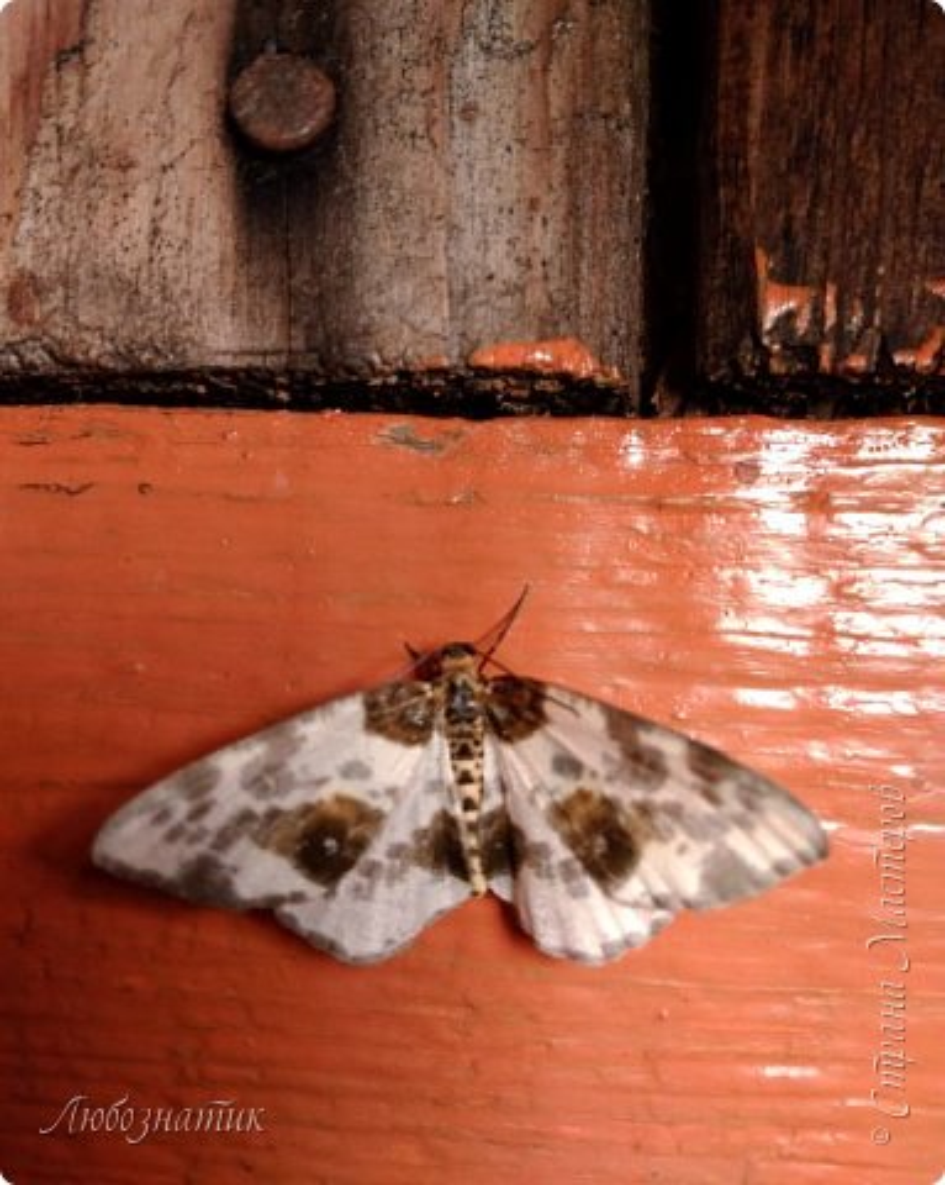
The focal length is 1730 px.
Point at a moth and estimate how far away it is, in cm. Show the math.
Position in the image: (465, 818)
Endpoints: (99, 833), (815, 818)
Size in pixels = sqrt((815 - 99)**2 + (833 - 818)**2) = 716 px
Actual size ~ 4.6 cm
Distance from the camera = focal length * actual size / size in pixels = 1730 * 4.6 / 716 = 11.1 cm
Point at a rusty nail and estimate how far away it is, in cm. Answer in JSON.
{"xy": [282, 102], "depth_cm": 11.0}
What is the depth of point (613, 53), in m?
0.110
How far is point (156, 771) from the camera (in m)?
0.112
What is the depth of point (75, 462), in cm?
11.6
